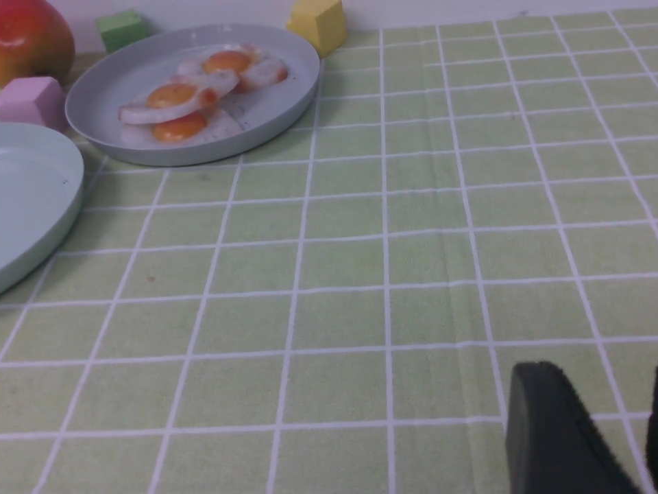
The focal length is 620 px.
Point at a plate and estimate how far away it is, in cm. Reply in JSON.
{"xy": [136, 67], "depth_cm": 51.1}
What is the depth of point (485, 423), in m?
0.259
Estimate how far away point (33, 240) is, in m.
0.341
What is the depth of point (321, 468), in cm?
25.1
